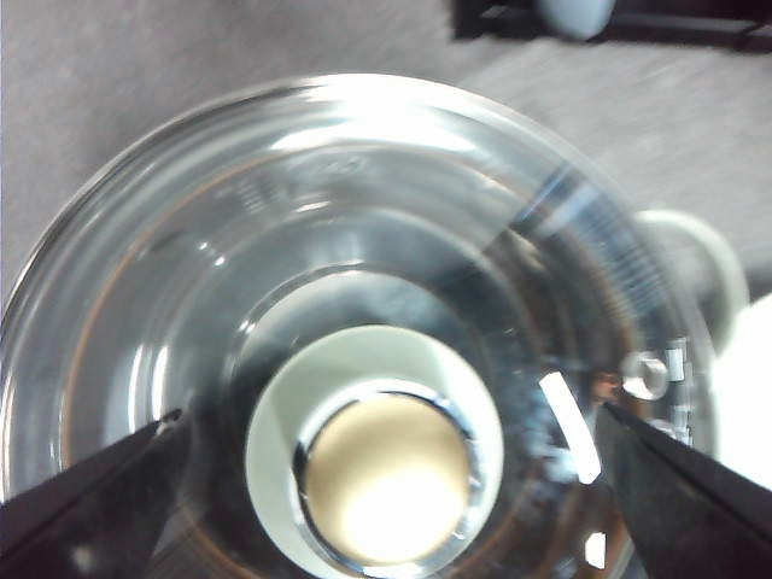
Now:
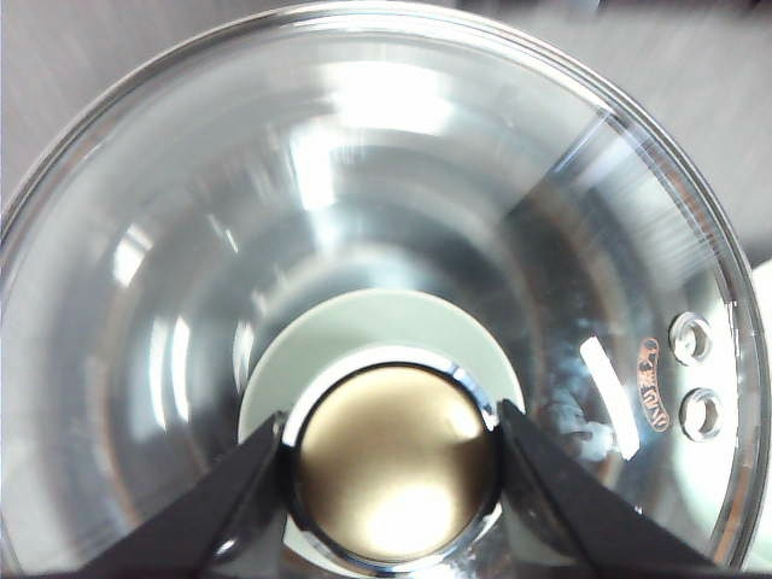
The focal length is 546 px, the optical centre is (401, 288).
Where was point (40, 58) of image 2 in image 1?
[21, 68]
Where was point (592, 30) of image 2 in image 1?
[592, 57]
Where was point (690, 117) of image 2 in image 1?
[689, 147]
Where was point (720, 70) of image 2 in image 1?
[719, 101]
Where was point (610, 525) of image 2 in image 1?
on the gripper
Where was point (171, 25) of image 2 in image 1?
[161, 39]
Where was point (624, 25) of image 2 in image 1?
[623, 54]
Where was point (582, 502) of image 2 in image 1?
on the gripper
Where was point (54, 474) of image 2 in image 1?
hidden
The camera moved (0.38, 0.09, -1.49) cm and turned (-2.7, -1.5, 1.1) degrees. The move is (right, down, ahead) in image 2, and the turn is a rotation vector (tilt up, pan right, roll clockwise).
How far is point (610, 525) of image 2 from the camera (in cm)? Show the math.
Same point in image 1: it moves with the camera, so can't triangulate
Depth ≈ 7.4 cm
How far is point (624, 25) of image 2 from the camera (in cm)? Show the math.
Same point in image 1: (623, 54)
Lens distortion: small
Corrected for the turn = (623, 54) rotated by (2.7, 1.5, -1.1) degrees = (640, 16)
Parallax in x = 640 − 624 = 16 px
Pixels from centre = 640 − 401 = 239 px
Depth = (focal length × move right − pixels from centre × move ahead) ÷ parallax = (546 × 0.38 − 239 × (-1.49)) ÷ 16 = (207.48 − (-356.11)) ÷ 16 = 563.59 ÷ 16 = 35.2 cm
